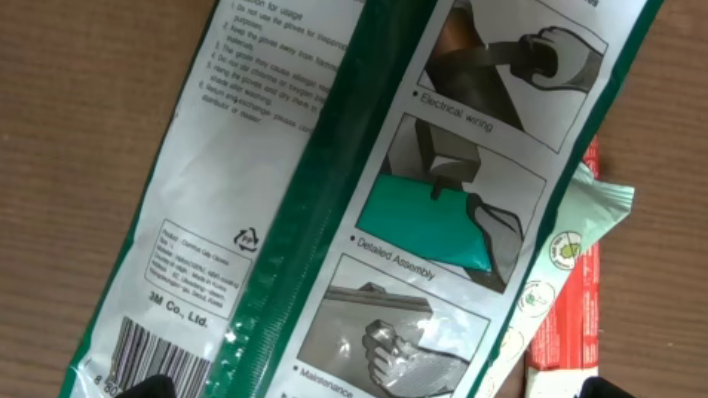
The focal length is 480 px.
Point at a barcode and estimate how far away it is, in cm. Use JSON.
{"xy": [149, 357], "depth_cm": 16.5}
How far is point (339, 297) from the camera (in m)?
0.153
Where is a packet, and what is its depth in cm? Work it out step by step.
Pixel: (270, 293)
Endpoints: (176, 113), (523, 278)
Span in the image = √((523 − 176)² + (278 − 113)²) = 384 px
True span ≈ 12.7 cm
Depth = focal length × true span ÷ span in the image = 480 × 12.7 ÷ 384 = 15.9 cm
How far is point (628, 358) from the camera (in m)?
0.196
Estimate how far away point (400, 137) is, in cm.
14.7
